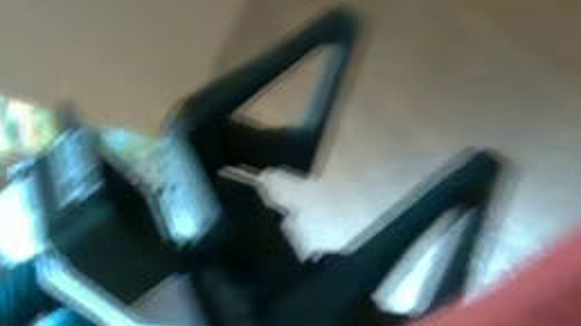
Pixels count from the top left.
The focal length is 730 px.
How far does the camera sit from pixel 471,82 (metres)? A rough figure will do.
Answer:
0.46 m
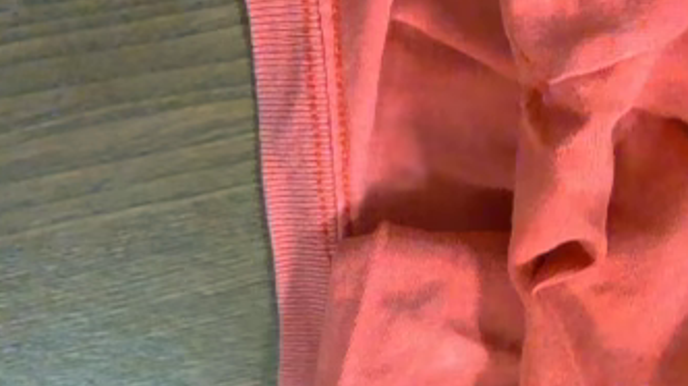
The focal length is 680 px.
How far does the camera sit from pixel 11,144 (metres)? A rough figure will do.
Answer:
0.17 m
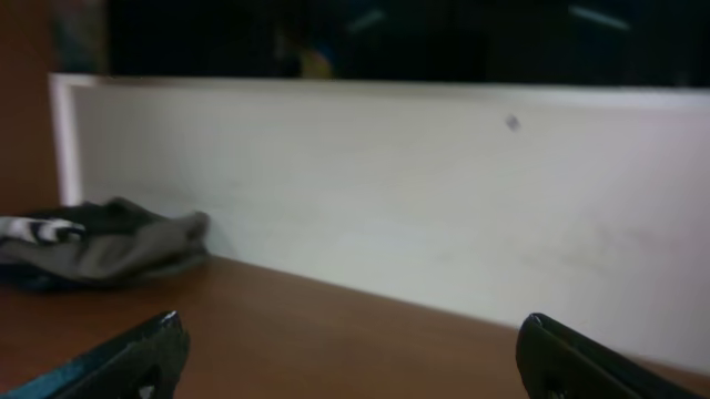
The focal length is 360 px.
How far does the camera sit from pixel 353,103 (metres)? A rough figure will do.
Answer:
0.64 m
